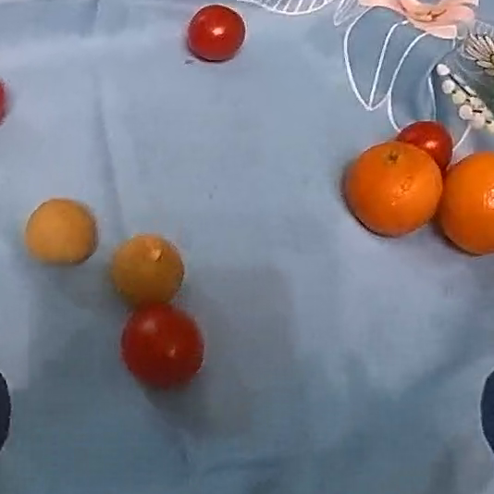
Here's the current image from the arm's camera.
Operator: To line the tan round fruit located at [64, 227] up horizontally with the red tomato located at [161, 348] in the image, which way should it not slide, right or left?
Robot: left
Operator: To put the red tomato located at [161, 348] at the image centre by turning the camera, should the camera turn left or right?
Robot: left
